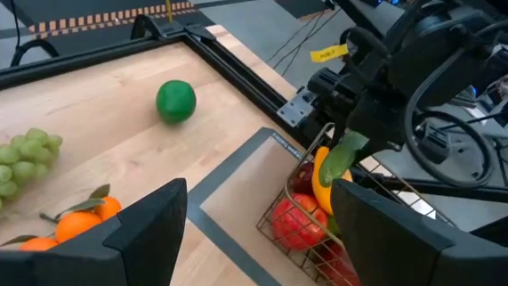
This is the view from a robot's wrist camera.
The approach-axis offset between the TCP and the green ball-shaped fruit at column 174, row 96 is 366 millimeters.
